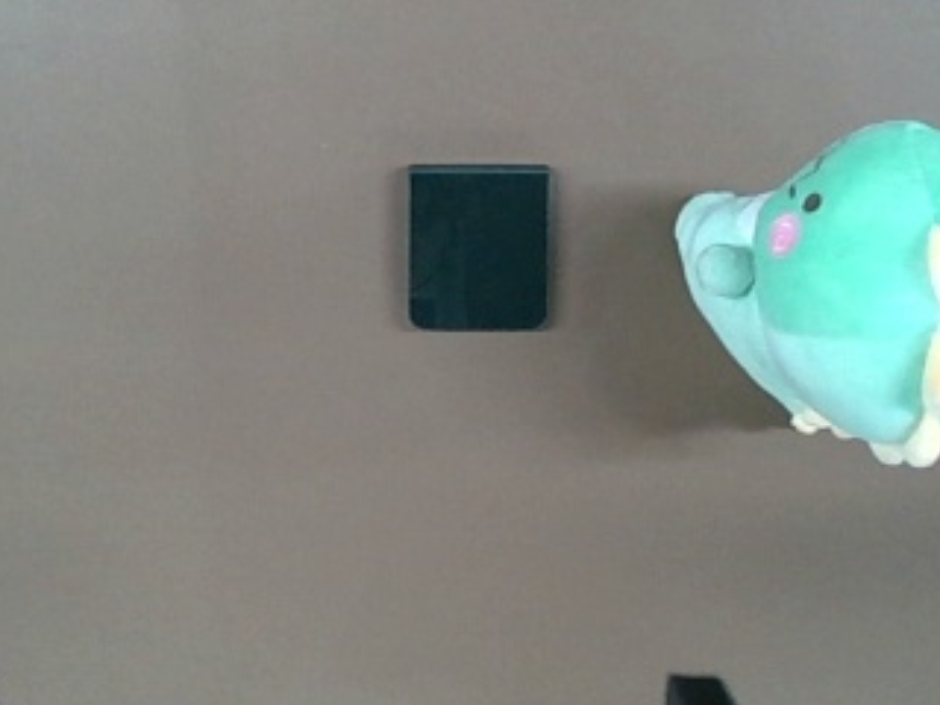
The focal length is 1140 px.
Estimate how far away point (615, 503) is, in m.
0.613
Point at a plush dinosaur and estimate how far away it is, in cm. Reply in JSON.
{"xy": [868, 286], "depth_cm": 41.6}
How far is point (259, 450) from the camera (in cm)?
61.2
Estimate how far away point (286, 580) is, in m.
0.623
